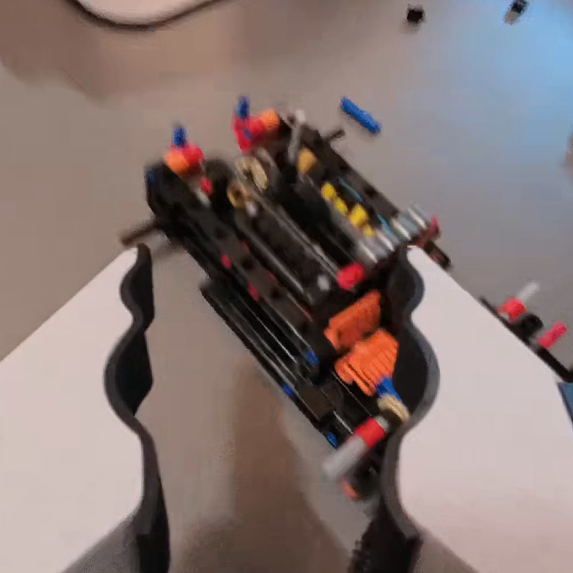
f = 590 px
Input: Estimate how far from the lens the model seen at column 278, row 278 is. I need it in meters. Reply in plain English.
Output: The camera is separated from the model seen at column 278, row 278 by 0.211 meters.
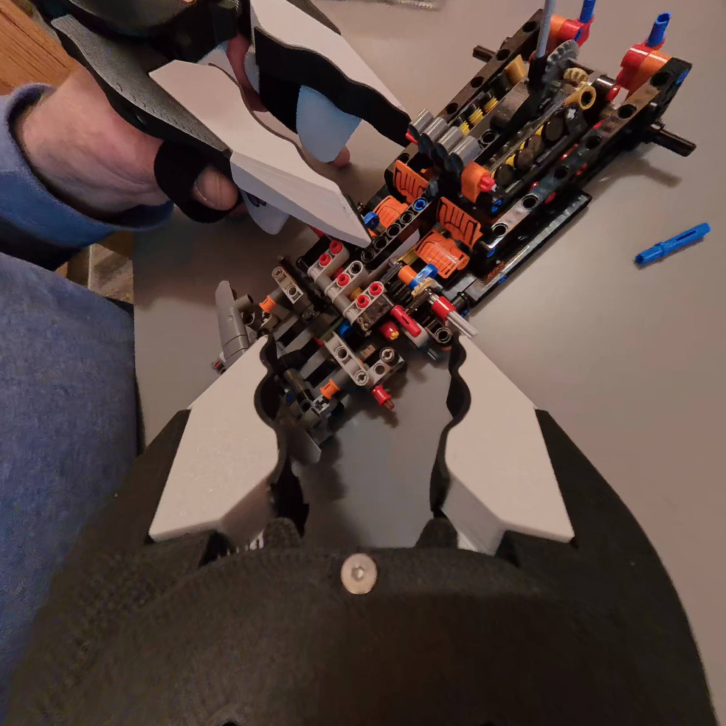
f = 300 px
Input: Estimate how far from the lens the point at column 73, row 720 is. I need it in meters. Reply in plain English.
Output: The camera is separated from the point at column 73, row 720 by 0.036 meters.
